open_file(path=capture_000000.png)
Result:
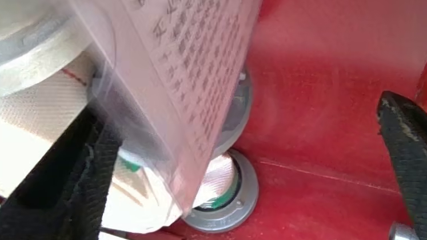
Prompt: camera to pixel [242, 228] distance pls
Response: About 466 mm

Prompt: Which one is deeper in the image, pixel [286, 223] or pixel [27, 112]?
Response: Pixel [286, 223]

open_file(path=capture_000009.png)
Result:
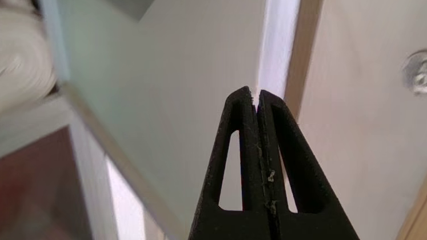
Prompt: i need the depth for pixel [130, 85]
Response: About 532 mm

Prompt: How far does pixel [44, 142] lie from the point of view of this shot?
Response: About 809 mm

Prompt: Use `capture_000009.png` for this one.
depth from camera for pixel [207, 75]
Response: About 383 mm

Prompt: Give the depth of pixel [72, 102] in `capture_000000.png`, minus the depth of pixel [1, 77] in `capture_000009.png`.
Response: -479 mm

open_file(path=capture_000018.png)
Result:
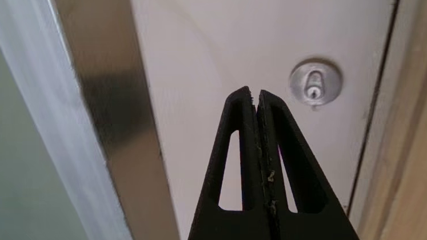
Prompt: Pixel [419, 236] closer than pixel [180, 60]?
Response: Yes

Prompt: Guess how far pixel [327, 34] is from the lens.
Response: About 322 mm

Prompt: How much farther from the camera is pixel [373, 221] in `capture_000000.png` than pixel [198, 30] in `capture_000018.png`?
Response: 90 mm

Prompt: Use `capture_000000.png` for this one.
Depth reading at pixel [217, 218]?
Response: About 445 mm

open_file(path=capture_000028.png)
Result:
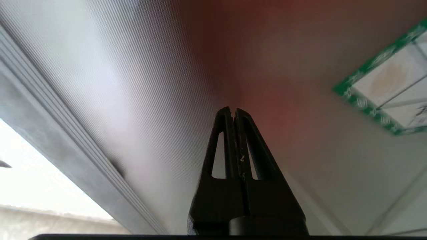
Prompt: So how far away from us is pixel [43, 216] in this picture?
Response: About 1527 mm

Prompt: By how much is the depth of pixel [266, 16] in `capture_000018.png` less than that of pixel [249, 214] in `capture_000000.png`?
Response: 126 mm

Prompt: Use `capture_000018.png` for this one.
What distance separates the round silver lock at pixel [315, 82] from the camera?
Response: About 353 mm

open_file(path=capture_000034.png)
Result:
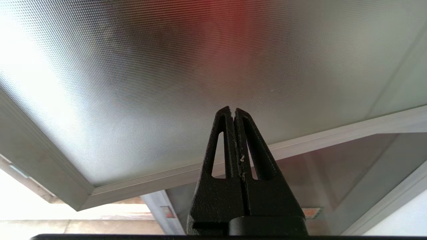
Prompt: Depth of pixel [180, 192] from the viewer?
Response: About 537 mm

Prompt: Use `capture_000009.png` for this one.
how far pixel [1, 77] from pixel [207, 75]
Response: About 512 mm

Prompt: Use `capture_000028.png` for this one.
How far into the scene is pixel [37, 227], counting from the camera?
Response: About 1477 mm

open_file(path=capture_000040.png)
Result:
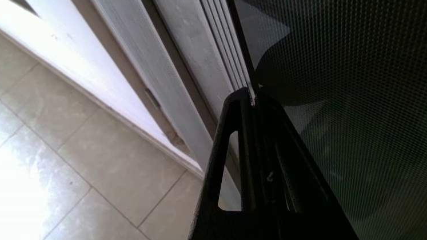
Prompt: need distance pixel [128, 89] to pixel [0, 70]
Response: About 1414 mm

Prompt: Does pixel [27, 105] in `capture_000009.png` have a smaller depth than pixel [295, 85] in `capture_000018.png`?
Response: No

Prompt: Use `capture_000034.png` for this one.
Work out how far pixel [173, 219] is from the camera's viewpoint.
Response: About 657 mm

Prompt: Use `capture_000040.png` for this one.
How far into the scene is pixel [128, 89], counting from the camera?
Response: About 1118 mm

